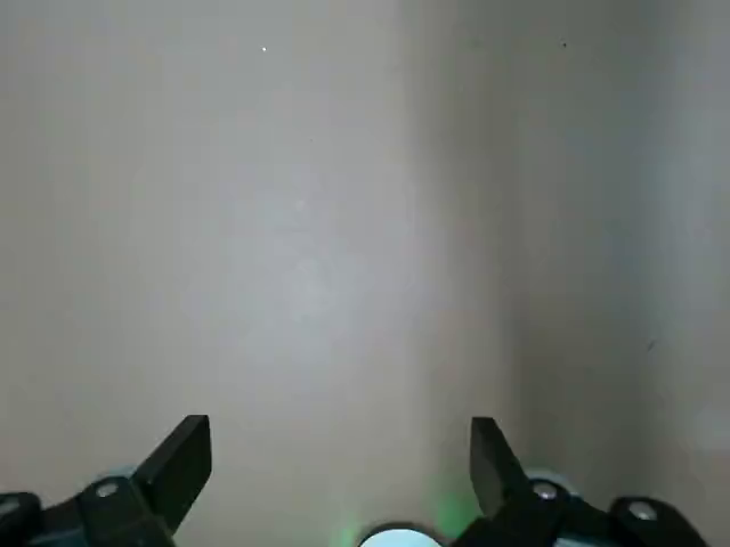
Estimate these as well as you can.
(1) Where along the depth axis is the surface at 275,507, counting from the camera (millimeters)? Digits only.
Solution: 674
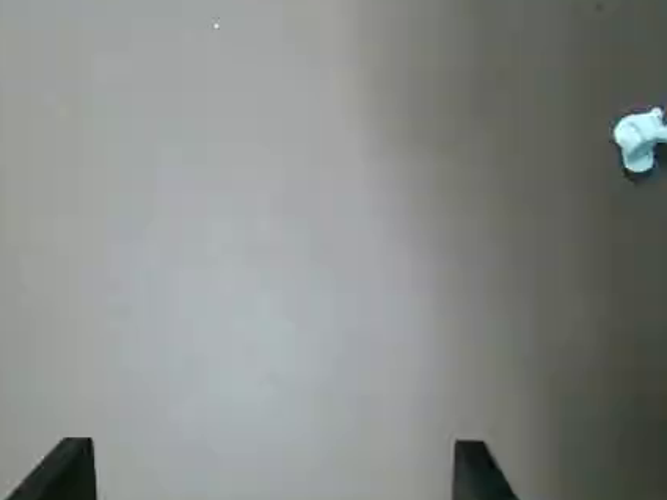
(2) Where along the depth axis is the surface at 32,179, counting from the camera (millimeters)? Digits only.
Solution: 564
